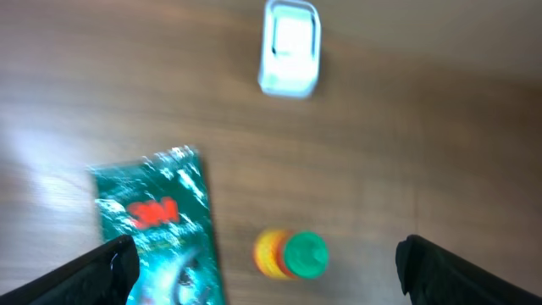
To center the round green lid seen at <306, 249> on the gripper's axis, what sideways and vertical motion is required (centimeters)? 3.2 centimeters to the right, then 11.8 centimeters down
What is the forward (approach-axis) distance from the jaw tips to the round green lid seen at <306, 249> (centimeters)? 11.7 centimeters
